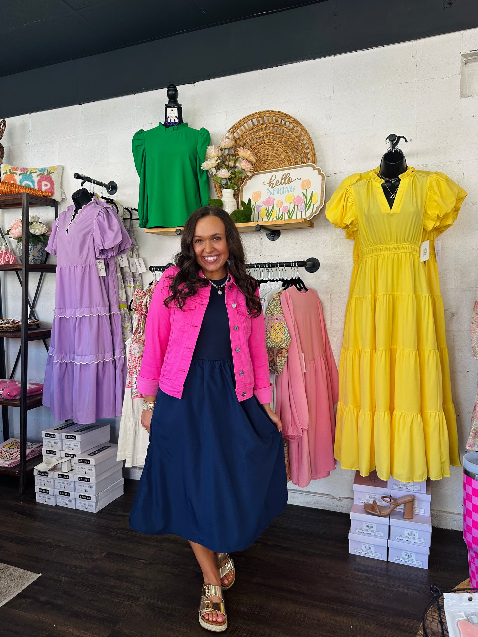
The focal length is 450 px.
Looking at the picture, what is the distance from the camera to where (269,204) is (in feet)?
8.73

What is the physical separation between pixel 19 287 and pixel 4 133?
121 centimetres

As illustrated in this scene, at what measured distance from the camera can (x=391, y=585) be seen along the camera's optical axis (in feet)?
6.55

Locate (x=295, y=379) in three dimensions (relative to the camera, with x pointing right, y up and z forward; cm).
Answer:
(29, -31, 234)

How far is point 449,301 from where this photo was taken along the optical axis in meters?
2.46

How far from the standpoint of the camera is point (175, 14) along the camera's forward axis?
268 cm

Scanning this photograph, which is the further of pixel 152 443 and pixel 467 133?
pixel 467 133

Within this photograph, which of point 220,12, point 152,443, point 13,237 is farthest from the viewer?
point 13,237

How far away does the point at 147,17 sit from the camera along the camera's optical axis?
2.71m

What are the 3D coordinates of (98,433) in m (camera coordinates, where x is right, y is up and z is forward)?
(-0.93, -0.76, 2.98)

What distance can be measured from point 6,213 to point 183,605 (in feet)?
10.2

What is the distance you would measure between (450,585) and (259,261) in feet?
6.38

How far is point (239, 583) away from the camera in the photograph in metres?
2.03

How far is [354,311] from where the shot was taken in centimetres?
233

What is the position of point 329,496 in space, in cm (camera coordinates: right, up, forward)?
(55, -108, 273)

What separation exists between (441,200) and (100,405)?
230cm

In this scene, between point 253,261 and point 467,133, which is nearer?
point 467,133

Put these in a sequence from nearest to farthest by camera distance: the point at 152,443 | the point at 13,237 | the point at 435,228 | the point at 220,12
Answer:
1. the point at 152,443
2. the point at 435,228
3. the point at 220,12
4. the point at 13,237

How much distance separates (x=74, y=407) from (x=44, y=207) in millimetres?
1597

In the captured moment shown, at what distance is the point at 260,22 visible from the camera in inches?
106

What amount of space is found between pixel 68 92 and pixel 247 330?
251cm

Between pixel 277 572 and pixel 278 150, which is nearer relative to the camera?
pixel 277 572

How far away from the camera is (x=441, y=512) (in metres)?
2.50
